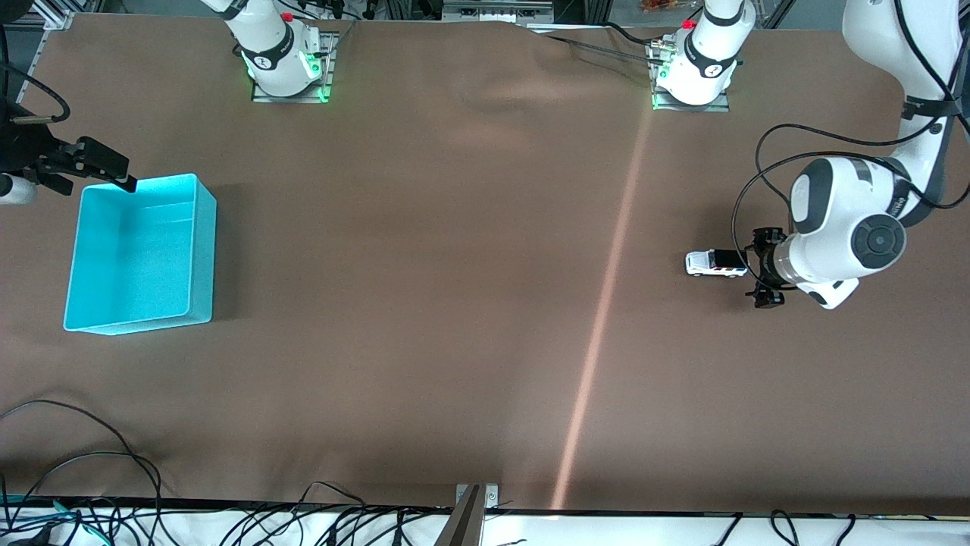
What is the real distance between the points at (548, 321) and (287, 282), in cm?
58.2
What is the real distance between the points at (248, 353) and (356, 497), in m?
0.377
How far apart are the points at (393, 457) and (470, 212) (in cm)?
55.4
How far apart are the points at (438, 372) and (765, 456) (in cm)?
67.7
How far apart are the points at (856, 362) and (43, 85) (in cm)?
206.1
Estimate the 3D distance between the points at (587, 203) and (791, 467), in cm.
68.3
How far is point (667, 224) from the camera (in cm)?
114.0
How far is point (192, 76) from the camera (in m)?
1.278
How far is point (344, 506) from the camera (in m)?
0.951
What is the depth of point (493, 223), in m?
1.141
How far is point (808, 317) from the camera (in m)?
1.073
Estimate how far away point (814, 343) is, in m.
1.056
